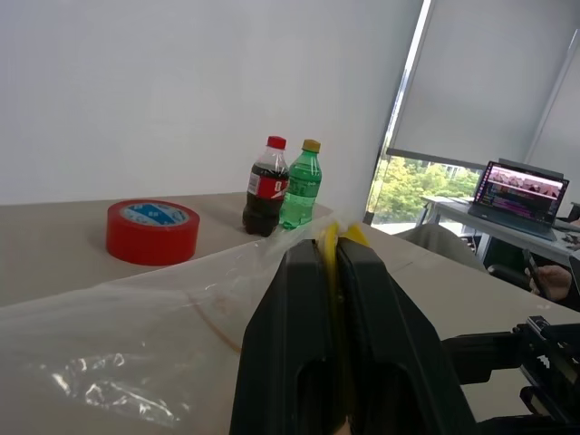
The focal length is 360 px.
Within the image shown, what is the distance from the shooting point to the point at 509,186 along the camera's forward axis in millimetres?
1321

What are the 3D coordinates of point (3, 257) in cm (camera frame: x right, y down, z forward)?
(-29.6, 3.9, 36.1)

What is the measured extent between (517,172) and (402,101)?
498 millimetres

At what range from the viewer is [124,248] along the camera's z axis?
1.347 ft

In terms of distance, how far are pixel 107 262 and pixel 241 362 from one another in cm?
39.2

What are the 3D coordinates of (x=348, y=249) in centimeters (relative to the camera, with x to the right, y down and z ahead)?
(1.4, 0.7, 8.4)

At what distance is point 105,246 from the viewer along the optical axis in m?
0.430

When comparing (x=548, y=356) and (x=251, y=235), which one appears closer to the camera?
(x=548, y=356)

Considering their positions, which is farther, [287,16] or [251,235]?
[287,16]

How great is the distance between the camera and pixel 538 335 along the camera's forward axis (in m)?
0.186

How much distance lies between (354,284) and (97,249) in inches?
16.91

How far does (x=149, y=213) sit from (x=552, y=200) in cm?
138.5

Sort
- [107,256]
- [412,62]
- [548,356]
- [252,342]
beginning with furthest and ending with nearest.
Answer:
1. [412,62]
2. [107,256]
3. [548,356]
4. [252,342]

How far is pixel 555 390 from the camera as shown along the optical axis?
0.582ft

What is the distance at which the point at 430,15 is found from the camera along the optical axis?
1286mm

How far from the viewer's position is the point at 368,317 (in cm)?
6.3

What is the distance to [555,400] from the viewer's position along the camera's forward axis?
17.7cm

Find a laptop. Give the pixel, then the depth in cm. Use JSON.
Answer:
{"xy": [523, 192], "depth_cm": 130.4}
